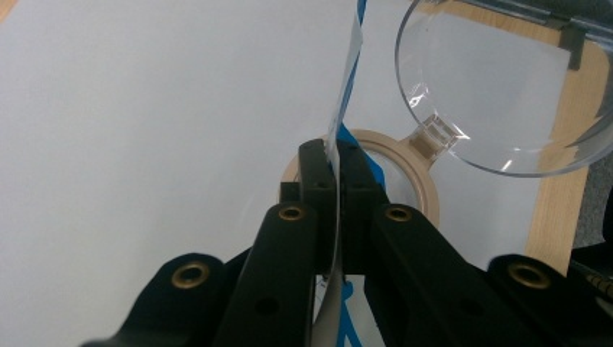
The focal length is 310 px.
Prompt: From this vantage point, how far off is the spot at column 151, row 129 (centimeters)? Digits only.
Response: 26.6

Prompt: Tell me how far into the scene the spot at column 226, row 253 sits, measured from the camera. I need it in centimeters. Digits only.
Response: 24.0

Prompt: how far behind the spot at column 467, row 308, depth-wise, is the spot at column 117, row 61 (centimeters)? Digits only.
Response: 23.0

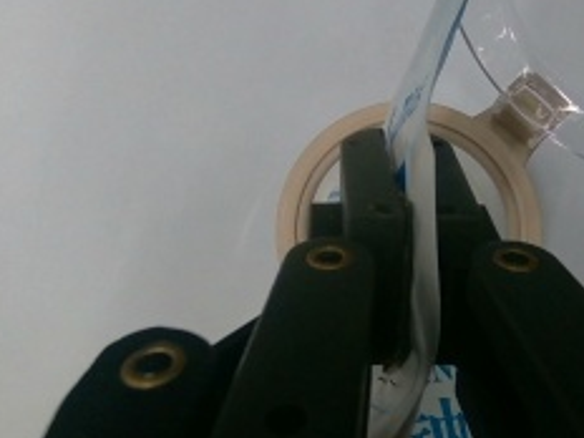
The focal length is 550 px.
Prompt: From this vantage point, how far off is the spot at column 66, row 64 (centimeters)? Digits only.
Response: 29.4

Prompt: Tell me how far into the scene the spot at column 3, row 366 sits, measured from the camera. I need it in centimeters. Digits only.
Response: 28.5

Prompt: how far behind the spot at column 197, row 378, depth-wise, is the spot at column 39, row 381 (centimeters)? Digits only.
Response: 21.9

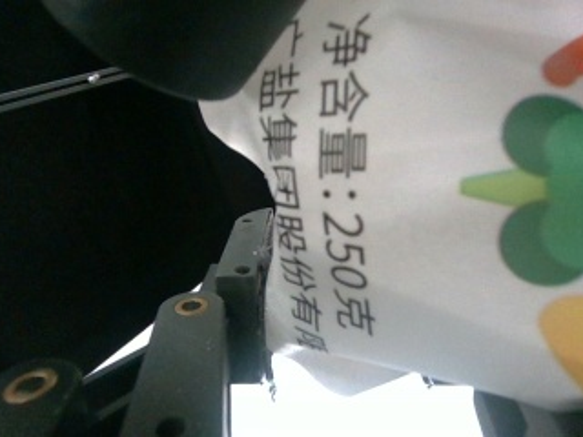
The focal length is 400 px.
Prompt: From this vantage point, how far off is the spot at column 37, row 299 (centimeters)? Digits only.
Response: 86.3

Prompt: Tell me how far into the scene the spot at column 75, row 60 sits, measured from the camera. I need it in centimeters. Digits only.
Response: 90.9

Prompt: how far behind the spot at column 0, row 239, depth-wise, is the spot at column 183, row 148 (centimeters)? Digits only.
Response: 28.5

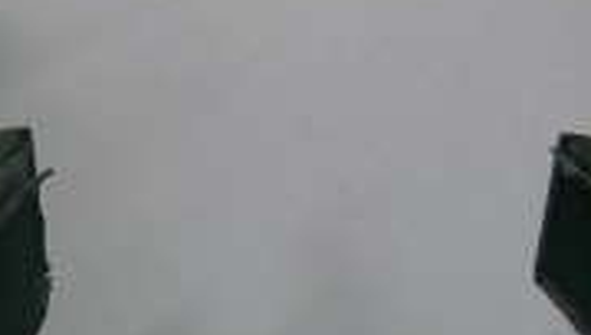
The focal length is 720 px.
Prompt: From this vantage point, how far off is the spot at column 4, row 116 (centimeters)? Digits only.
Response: 16.4

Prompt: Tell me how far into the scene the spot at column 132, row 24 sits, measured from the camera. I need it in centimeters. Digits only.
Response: 19.6

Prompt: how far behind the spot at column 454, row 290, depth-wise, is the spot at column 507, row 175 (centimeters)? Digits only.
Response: 2.8

